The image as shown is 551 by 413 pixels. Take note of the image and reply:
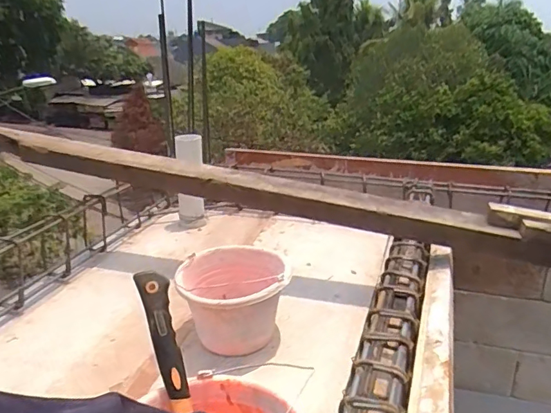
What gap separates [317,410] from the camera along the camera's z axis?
2.621 ft

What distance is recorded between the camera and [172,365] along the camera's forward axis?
640 millimetres

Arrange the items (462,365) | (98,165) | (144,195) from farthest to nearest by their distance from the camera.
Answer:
1. (144,195)
2. (462,365)
3. (98,165)

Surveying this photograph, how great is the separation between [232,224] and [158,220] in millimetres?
254

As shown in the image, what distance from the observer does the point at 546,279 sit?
147.1 cm

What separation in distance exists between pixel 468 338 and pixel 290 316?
829mm

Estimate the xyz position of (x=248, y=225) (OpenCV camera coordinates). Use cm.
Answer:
(-9.4, 6.5, 160.9)

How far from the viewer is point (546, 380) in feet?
5.120

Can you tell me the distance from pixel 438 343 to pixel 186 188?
748 millimetres

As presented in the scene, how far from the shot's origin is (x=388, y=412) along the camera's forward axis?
58.6 cm

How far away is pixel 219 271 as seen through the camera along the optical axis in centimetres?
103.9

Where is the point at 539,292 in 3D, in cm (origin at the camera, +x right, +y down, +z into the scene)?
(84.2, 27.4, 149.0)

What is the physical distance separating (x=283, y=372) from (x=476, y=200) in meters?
0.939

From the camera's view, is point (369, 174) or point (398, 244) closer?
point (398, 244)

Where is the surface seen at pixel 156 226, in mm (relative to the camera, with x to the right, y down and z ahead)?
(-402, 66, 1583)

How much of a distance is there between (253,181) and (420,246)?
438mm

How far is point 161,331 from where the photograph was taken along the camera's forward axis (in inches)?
25.10

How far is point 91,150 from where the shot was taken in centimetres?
128.0

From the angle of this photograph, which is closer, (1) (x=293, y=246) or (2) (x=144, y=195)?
(1) (x=293, y=246)

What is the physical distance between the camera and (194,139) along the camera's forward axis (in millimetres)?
1555

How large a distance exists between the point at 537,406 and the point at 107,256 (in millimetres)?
1498

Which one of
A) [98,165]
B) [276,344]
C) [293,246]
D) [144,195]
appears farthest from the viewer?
[144,195]

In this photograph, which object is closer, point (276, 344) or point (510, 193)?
point (276, 344)
